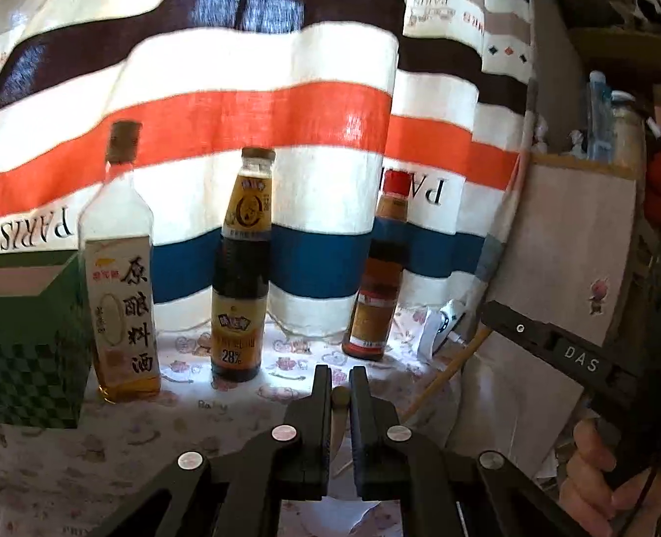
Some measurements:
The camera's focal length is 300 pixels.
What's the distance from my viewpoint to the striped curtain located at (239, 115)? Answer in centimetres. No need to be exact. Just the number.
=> 26
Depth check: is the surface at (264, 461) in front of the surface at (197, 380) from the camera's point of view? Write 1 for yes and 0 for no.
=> 1
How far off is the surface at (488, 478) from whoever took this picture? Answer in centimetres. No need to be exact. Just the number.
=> 5
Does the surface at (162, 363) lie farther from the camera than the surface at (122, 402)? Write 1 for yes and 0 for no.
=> 1
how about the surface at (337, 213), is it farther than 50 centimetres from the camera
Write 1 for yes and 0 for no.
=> 0
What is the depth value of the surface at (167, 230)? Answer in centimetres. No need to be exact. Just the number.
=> 26
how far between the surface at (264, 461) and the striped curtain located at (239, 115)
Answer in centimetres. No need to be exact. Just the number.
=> 28
